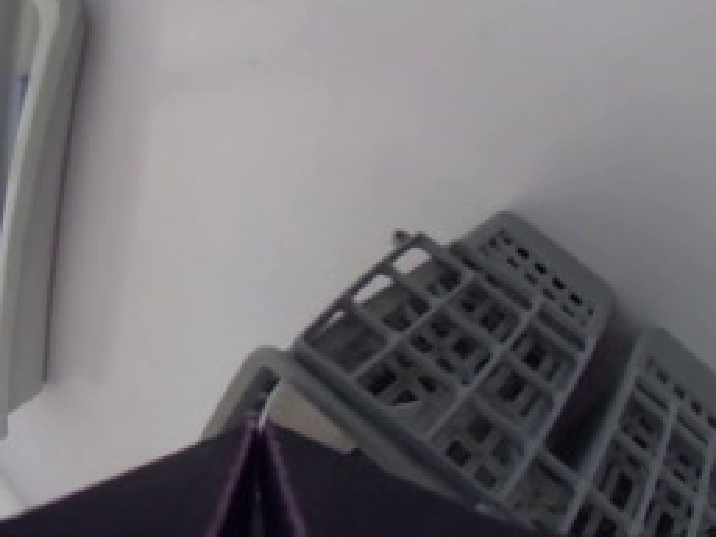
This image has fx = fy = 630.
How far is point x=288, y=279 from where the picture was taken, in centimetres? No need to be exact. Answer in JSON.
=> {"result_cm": 27}
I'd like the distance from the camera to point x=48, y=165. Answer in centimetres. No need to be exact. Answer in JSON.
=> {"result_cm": 32}
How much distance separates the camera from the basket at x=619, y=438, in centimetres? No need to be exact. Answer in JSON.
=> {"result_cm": 13}
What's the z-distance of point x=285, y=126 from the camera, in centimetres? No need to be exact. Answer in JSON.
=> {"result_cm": 24}
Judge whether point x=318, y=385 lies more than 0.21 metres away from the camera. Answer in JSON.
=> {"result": false}
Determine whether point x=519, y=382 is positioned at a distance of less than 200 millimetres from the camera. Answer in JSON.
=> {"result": true}
